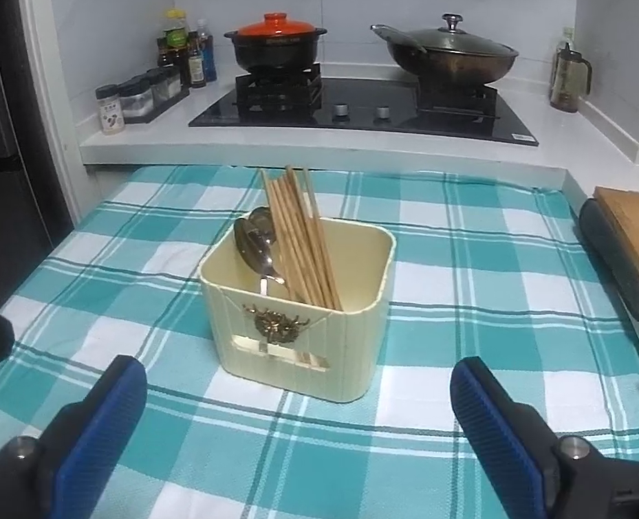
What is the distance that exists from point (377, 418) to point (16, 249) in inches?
45.02

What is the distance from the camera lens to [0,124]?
30.11 inches

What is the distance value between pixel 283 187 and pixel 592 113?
38.07 inches

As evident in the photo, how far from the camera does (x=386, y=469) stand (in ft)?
1.11

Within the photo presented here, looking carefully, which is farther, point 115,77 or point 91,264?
point 115,77

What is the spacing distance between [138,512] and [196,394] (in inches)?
5.53

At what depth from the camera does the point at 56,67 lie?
0.70 meters

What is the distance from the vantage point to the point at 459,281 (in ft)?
1.75

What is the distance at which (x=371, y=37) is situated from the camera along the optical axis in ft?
3.73

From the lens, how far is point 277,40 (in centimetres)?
86.5

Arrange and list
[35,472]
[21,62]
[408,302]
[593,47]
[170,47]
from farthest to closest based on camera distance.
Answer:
1. [170,47]
2. [593,47]
3. [21,62]
4. [408,302]
5. [35,472]

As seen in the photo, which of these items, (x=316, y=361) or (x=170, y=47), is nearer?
(x=316, y=361)

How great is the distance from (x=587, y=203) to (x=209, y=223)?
61.7 cm

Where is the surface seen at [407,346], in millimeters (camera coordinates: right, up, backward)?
(97, -96, -453)

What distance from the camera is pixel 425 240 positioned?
1.995 feet

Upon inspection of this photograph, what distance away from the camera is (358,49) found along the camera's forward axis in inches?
45.96

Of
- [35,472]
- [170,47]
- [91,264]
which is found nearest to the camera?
[35,472]

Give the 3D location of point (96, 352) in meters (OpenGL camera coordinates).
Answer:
(-0.260, -0.112, -0.440)

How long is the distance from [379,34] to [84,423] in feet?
2.35

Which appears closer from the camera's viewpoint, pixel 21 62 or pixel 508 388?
pixel 508 388

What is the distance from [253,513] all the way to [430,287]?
13.55 inches

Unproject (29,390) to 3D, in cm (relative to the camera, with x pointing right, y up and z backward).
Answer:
(-32.9, -15.5, -38.6)

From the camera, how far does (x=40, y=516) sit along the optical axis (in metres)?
0.06
